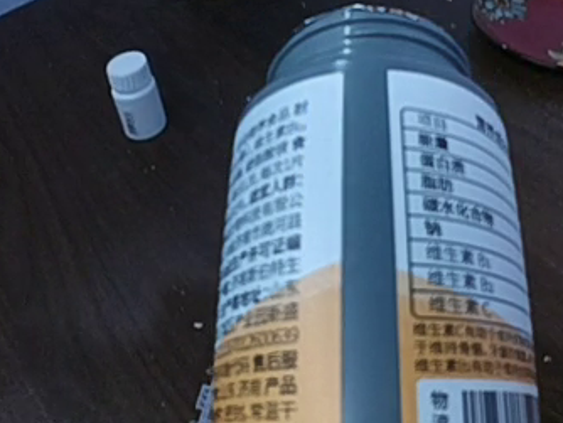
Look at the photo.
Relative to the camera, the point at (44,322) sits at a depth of 12.3 inches.
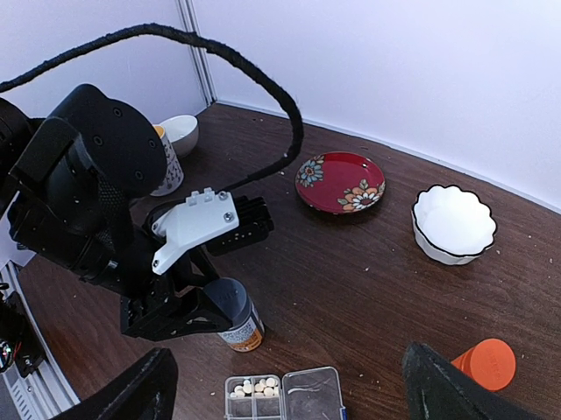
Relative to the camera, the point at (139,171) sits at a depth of 5.2 inches.
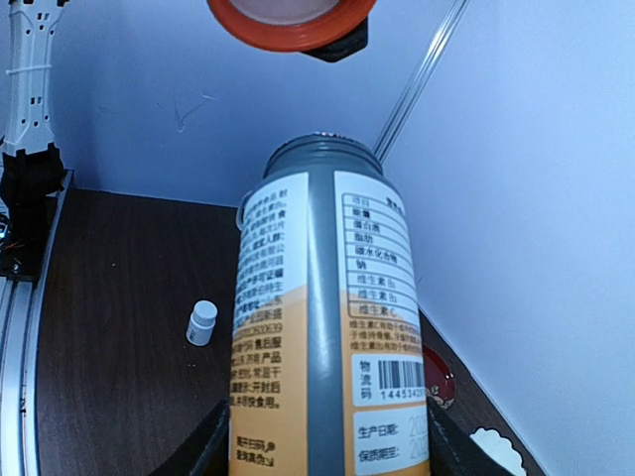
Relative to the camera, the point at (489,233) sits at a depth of 25.1 inches.
